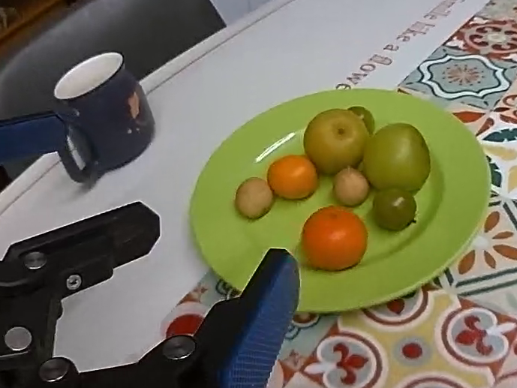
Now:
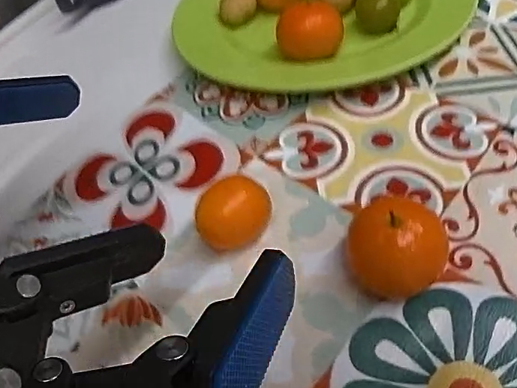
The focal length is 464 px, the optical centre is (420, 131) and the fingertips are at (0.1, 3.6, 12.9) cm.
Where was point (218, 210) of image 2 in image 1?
out of view
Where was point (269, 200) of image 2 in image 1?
out of view
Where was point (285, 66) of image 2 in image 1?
[312, 275]
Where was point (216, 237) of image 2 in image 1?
out of view
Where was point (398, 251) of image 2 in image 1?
out of view
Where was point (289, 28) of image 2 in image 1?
[314, 240]
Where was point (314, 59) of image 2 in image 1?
[340, 269]
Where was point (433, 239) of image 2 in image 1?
out of view
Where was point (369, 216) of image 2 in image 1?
out of view
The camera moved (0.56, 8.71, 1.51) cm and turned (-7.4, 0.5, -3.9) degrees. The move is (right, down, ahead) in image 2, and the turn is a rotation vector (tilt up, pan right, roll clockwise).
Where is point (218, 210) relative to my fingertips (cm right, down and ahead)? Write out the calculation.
Match in image 1: out of view, so can't triangulate
Depth ≈ 17.8 cm
Right of the camera ≈ -8.4 cm
Down from the camera ≈ 3.3 cm
Offset = (right, down, depth) − fingertips = (-8.4, 3.3, 17.8) − (0.1, 3.6, 12.9) = (-8.5, -0.3, 4.9) cm
Would closing now pinch that exact spot? no
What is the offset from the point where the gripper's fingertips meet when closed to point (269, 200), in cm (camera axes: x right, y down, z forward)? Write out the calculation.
Match in image 1: out of view, so can't triangulate
Depth ≈ 19.3 cm
Right of the camera ≈ -6.5 cm
Down from the camera ≈ 3.0 cm
Offset = (right, down, depth) − fingertips = (-6.5, 3.0, 19.3) − (0.1, 3.6, 12.9) = (-6.6, -0.6, 6.4) cm
Would closing now pinch that exact spot? no
